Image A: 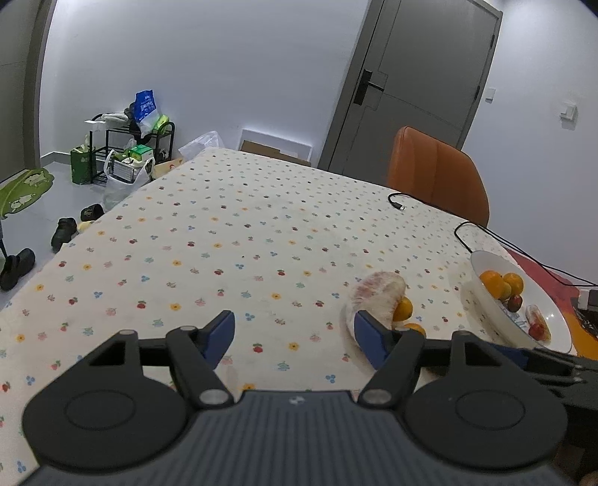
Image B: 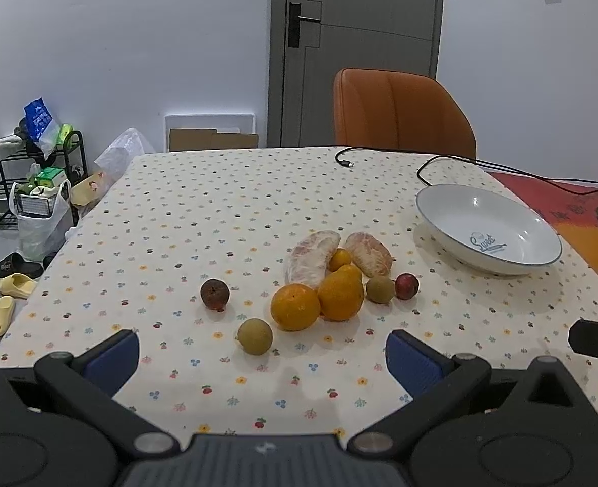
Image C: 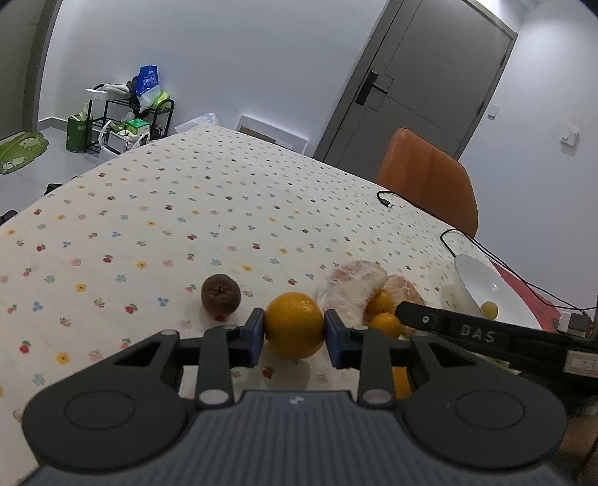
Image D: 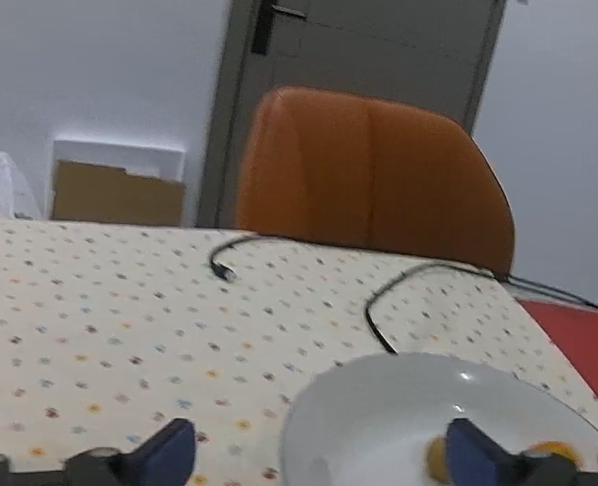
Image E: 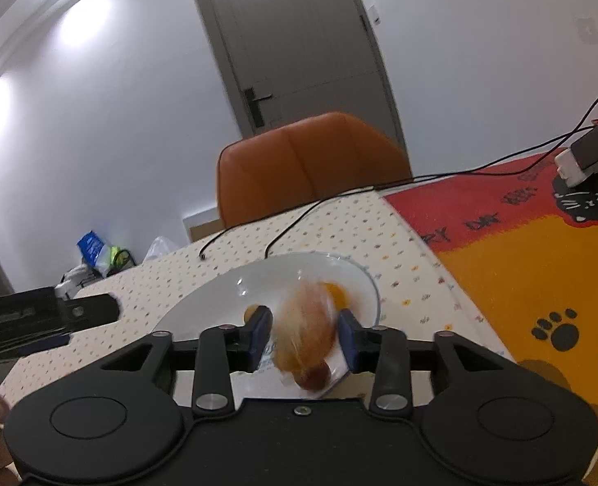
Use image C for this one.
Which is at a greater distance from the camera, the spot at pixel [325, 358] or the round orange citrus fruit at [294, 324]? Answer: The spot at pixel [325, 358]
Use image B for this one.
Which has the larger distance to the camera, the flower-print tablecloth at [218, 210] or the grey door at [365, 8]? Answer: The grey door
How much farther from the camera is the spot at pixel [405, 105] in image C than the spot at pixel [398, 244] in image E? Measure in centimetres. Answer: 111.6 centimeters
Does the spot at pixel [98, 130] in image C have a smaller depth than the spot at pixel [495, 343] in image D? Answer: Nope
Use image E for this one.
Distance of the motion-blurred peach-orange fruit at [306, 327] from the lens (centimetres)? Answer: 12.2 centimeters
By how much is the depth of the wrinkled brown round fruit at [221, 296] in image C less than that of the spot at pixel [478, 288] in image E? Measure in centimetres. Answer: 7.5 centimeters
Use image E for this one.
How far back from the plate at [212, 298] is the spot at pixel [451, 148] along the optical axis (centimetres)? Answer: 83.5 centimeters
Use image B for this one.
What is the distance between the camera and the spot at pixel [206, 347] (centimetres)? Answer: 27.8 centimeters
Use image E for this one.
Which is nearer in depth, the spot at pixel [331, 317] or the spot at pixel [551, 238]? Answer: The spot at pixel [331, 317]
